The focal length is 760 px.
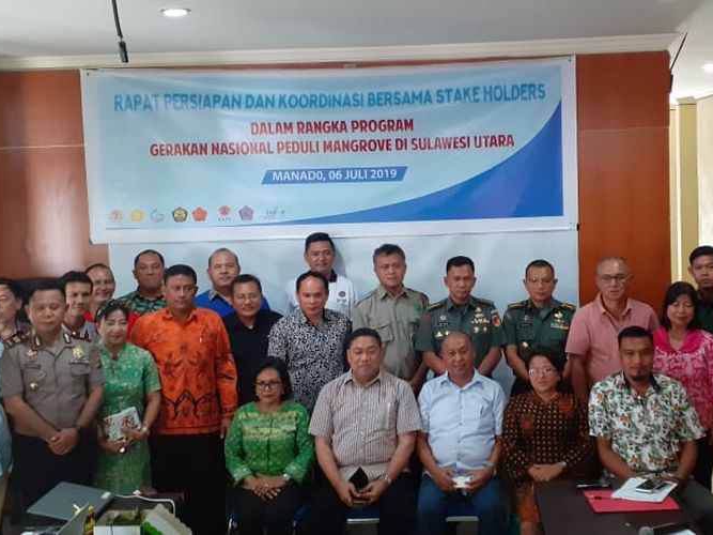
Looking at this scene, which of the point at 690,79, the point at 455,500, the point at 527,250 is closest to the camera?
the point at 455,500

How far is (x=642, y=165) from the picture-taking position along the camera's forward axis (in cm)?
499

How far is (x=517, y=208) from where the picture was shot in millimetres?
4998

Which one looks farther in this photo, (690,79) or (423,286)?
(690,79)

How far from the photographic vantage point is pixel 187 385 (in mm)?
3814

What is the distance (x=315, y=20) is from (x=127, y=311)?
193 centimetres

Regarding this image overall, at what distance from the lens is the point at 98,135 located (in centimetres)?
509

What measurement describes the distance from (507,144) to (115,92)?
2.60 metres

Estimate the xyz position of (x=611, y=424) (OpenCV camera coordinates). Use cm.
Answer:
(115, 70, 342)

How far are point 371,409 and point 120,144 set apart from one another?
2.61 m

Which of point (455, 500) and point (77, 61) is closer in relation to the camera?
point (455, 500)

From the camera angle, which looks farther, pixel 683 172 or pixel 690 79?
pixel 683 172

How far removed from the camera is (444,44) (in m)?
4.95

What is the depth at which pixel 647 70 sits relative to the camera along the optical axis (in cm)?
496

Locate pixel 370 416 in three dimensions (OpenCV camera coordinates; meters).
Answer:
(0.07, 0.72, 3.67)

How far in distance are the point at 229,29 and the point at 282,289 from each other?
5.49ft

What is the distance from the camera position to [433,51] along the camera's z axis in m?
4.99

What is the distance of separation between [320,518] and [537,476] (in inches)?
39.8

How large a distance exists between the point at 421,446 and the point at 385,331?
822 mm

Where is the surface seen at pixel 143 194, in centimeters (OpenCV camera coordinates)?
(-140, -48, 507)

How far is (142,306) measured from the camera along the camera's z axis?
4.49 m

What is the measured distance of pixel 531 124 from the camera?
497 cm

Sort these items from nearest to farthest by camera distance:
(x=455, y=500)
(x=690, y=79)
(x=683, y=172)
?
(x=455, y=500) < (x=690, y=79) < (x=683, y=172)
